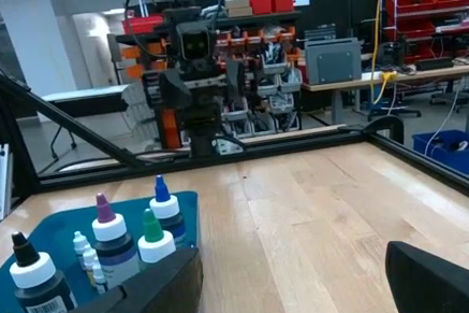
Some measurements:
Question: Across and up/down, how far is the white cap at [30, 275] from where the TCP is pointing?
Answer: left by 179 millimetres; down by 84 millimetres

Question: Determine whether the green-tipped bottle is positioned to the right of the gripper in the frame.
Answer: no

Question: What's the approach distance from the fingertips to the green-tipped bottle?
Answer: about 147 millimetres

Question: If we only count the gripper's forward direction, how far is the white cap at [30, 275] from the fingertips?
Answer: about 112 millimetres

